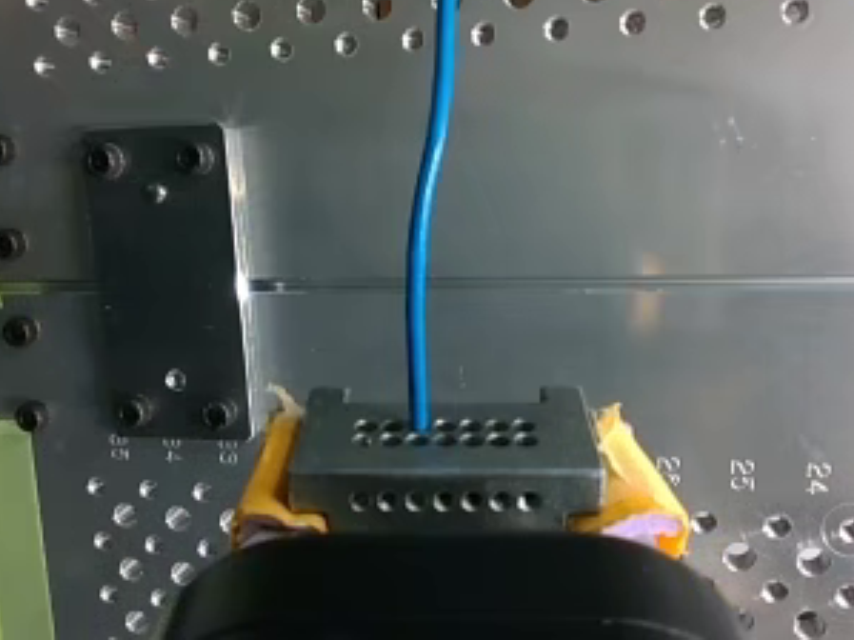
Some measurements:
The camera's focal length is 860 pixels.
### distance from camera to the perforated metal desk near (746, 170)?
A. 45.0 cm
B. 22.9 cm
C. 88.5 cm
B

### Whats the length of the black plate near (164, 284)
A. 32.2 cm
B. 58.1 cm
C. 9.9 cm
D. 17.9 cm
C

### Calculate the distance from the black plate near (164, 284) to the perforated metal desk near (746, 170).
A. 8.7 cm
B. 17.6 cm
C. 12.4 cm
B

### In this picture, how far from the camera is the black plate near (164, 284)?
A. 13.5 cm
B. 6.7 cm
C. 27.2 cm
C

